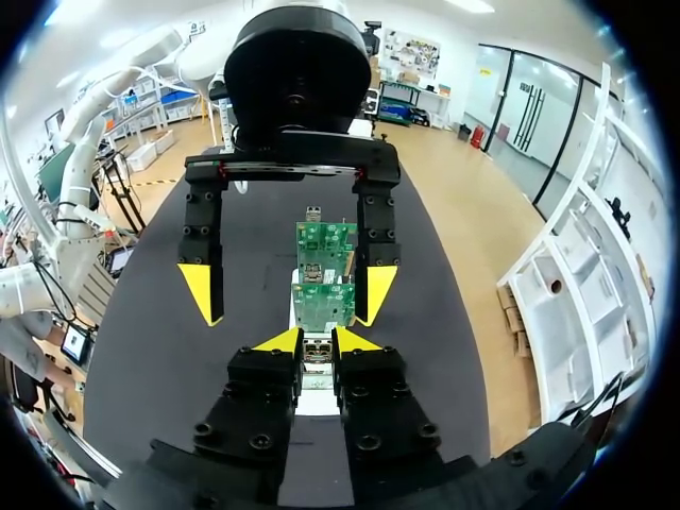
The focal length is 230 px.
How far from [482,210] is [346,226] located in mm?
2233

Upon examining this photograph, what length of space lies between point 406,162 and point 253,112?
2.55 meters

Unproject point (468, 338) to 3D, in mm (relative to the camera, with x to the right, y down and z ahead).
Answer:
(234, 149, 295)

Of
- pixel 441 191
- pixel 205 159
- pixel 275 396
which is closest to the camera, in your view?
pixel 275 396

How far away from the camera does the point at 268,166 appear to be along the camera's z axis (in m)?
0.13

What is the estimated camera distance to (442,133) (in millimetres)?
3315

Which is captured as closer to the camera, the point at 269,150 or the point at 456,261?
the point at 269,150

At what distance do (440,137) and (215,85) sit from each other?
13.204 feet

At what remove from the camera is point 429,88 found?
10.177ft

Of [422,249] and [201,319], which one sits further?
[422,249]

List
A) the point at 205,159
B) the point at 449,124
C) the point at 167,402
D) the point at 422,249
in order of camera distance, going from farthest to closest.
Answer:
the point at 449,124 > the point at 422,249 > the point at 167,402 > the point at 205,159

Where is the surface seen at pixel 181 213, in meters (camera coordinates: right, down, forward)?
(-0.344, -0.084, 0.451)

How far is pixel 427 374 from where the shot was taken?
261 mm

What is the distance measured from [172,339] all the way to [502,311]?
65.83 inches

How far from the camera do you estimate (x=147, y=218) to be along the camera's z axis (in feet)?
4.93

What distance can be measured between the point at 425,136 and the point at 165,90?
5.11 meters

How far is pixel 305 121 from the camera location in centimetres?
11.2

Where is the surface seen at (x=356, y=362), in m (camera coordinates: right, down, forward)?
(0.012, 0.045, 0.079)

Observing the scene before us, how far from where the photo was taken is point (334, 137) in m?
0.12

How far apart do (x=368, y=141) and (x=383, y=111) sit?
12.835 feet

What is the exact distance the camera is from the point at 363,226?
12.9cm

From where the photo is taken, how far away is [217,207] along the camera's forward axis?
0.398 feet

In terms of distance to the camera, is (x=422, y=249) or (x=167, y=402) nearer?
(x=167, y=402)
